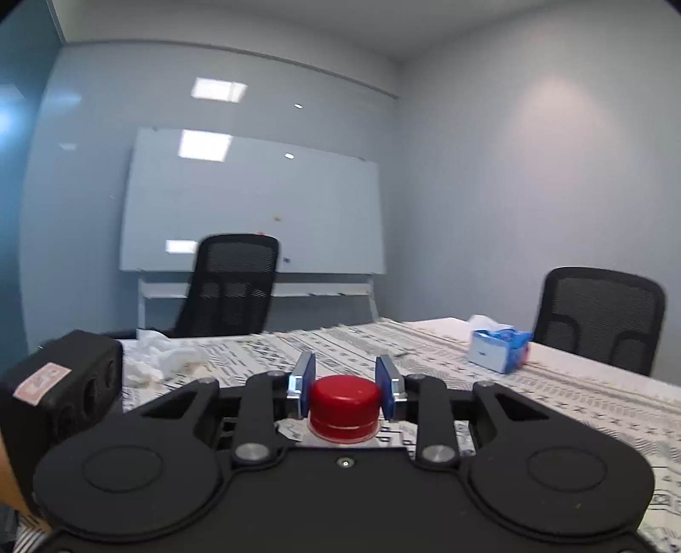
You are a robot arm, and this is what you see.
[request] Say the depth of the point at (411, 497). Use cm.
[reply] 4.6 cm
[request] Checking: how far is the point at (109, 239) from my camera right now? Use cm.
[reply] 153.5 cm
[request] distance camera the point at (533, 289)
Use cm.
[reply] 154.1 cm
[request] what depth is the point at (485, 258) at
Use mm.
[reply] 1821 mm
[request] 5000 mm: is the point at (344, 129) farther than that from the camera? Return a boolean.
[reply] false
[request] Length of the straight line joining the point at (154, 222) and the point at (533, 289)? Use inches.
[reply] 85.9 in
